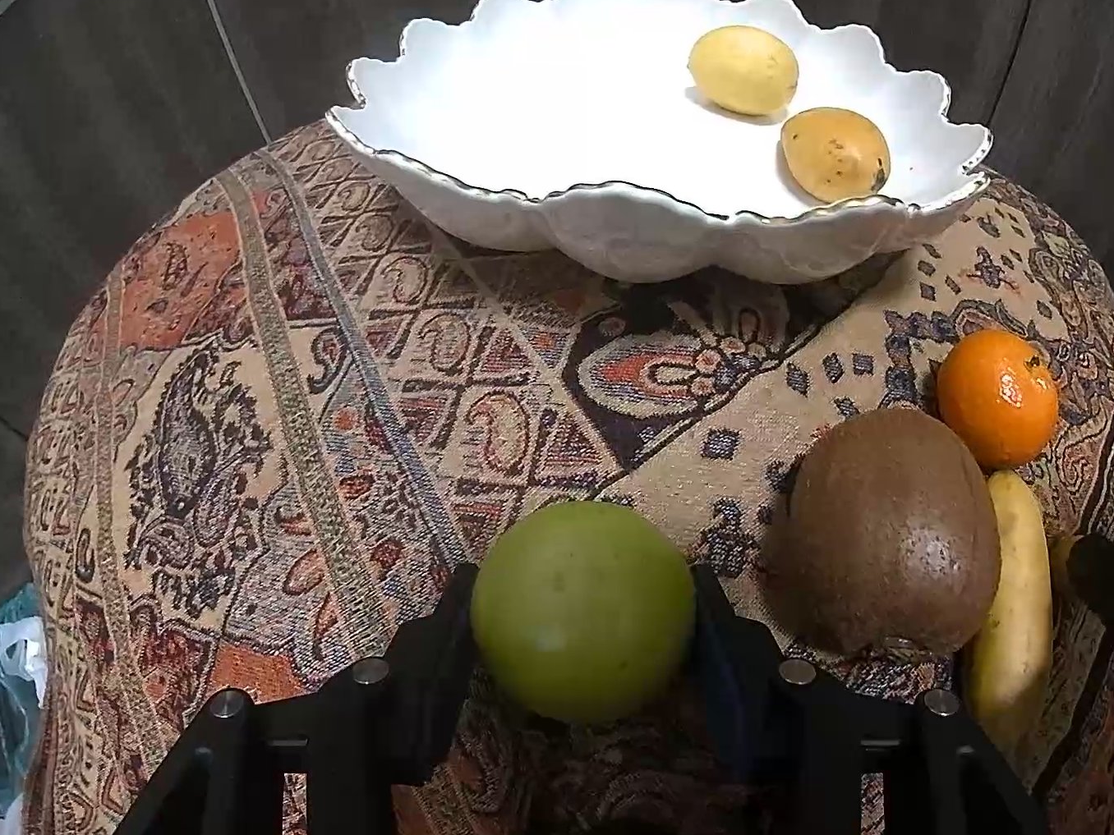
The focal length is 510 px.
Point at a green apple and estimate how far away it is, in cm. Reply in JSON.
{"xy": [581, 610], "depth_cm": 8.8}
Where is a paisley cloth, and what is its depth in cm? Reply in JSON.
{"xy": [307, 399], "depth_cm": 15.8}
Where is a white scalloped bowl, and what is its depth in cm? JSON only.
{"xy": [531, 125], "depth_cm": 22.4}
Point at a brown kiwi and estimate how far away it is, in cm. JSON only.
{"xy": [891, 555], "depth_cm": 8.5}
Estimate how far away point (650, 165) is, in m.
0.205
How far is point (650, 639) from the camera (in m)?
0.090
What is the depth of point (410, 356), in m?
0.165
